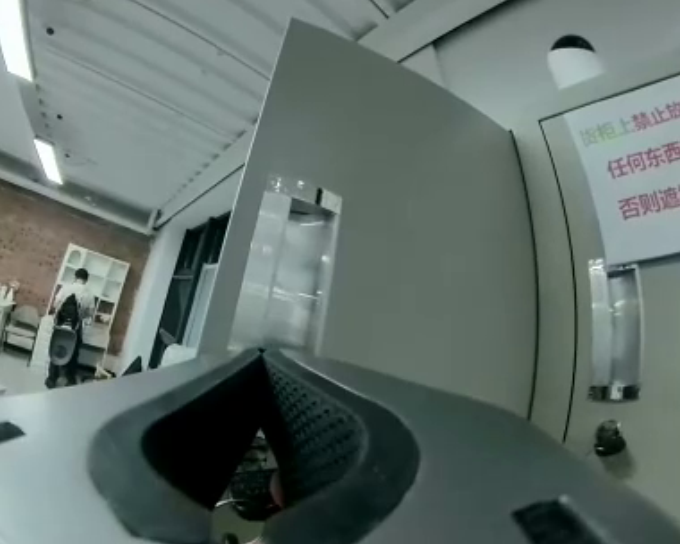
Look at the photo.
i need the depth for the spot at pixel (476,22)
about 760 mm

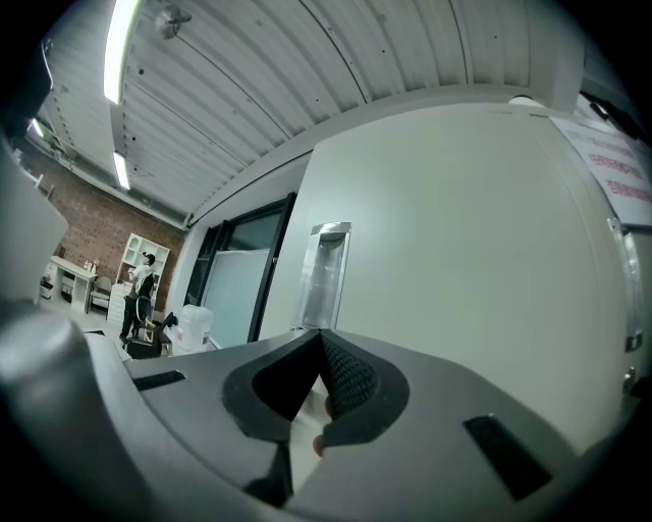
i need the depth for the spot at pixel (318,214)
about 162 mm

